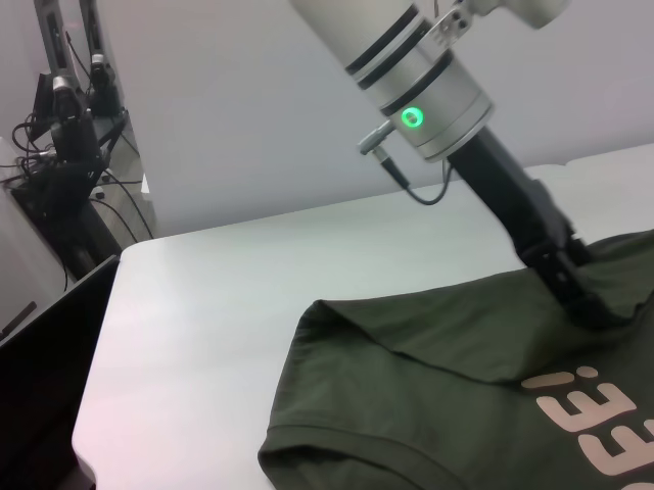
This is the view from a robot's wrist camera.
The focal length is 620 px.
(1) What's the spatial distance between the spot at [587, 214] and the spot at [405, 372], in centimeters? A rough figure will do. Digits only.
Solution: 35
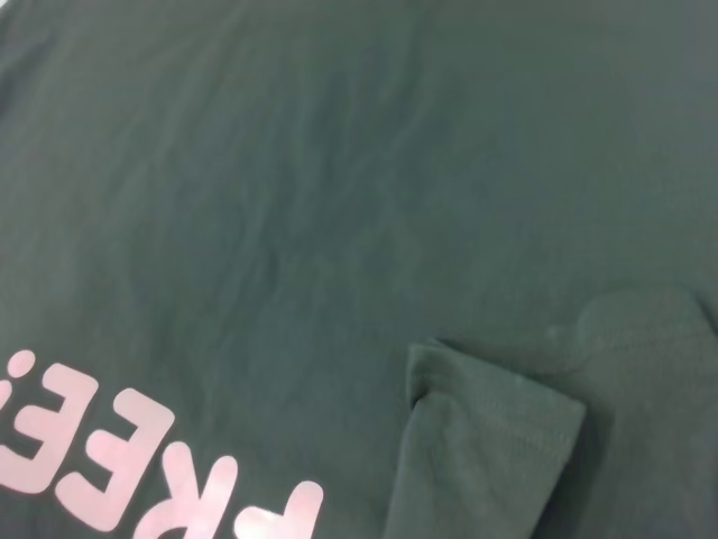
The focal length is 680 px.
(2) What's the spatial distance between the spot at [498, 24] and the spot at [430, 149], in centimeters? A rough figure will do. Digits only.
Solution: 9
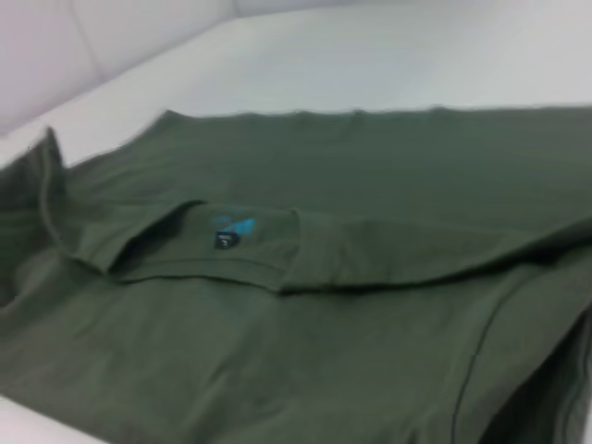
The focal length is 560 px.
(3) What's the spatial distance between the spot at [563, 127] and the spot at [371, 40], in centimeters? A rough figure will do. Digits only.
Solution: 45
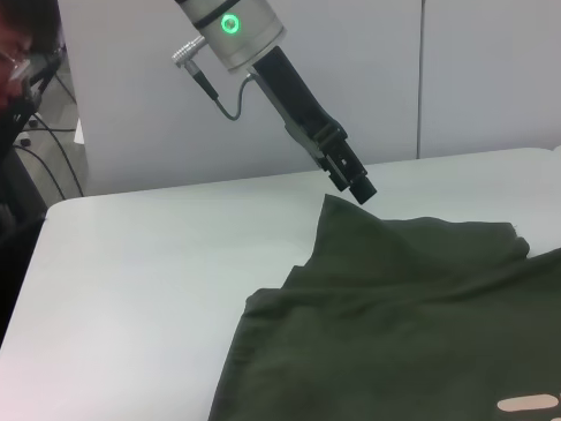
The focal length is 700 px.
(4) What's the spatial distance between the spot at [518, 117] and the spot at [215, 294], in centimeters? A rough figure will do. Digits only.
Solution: 50
